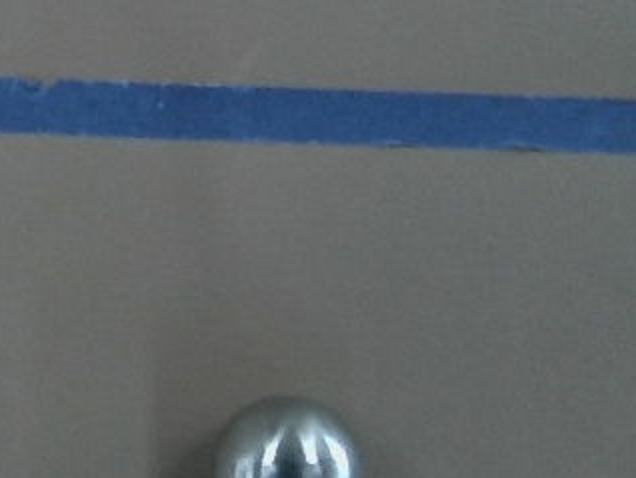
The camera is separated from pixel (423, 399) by 17.2 cm.
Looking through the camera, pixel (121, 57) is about 16.0 cm away.
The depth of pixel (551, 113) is 17.4 cm.
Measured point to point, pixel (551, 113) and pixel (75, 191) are 8.7 cm apart.
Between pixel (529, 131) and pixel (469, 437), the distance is 5.6 cm.
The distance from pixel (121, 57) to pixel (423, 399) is 8.2 cm.
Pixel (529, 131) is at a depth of 17.4 cm.
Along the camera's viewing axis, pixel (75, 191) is 15.9 cm out.
